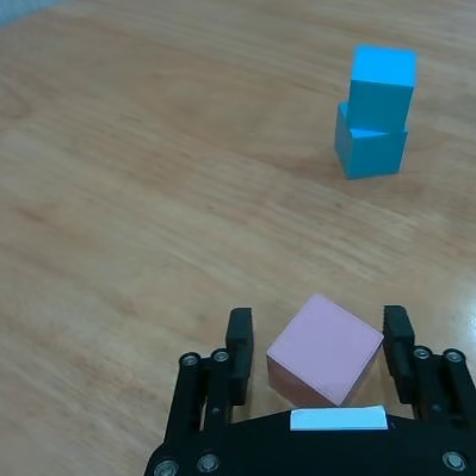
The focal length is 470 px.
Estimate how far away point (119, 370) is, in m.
0.19
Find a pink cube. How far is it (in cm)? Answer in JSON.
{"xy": [322, 352], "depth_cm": 16.0}
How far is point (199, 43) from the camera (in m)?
0.35
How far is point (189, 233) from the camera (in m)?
0.23
